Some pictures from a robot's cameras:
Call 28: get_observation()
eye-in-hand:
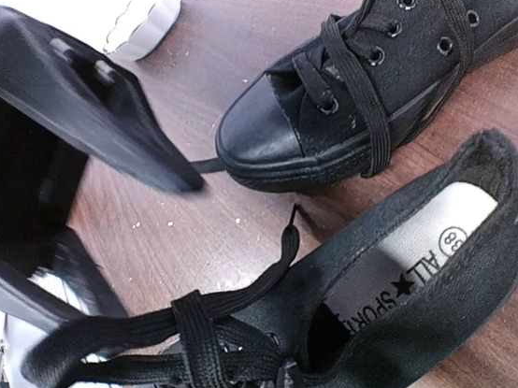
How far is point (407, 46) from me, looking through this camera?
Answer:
12.2 centimetres
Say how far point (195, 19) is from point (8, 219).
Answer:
33.7 centimetres
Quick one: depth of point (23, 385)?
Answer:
41.6 centimetres
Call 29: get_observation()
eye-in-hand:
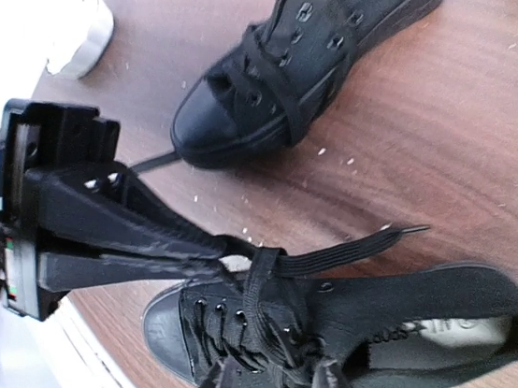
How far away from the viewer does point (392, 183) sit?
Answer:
18.6 centimetres
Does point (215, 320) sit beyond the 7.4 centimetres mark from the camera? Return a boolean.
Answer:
true
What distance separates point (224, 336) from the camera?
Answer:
16.6 centimetres
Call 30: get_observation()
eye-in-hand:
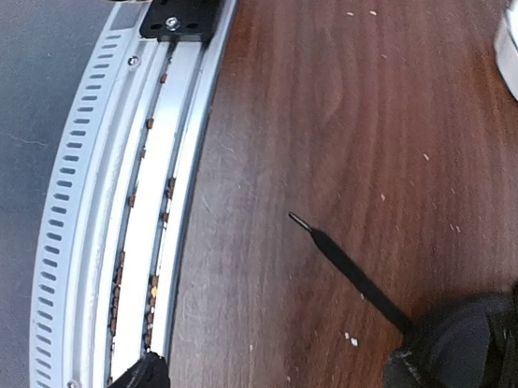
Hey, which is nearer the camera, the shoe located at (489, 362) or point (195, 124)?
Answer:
the shoe located at (489, 362)
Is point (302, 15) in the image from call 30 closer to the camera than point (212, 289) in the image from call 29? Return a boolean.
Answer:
false
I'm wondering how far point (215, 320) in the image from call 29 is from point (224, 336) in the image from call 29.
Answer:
1.1 centimetres
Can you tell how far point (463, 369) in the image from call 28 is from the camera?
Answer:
10.6 centimetres
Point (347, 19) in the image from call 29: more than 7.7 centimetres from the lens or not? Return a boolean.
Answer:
true
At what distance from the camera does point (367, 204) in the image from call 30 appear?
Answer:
21.1 centimetres
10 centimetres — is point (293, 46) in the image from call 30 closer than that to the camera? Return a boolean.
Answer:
false
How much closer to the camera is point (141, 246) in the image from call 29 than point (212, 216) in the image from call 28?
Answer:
10.9 centimetres
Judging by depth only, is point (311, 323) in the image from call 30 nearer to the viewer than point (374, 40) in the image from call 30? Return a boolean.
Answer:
true
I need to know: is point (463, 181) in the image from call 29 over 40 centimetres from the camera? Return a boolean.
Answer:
false
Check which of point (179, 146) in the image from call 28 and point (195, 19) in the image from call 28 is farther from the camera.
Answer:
point (195, 19) in the image from call 28
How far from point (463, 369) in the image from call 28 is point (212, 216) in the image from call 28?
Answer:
18.4 centimetres
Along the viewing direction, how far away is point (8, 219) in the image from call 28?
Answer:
10.0 centimetres
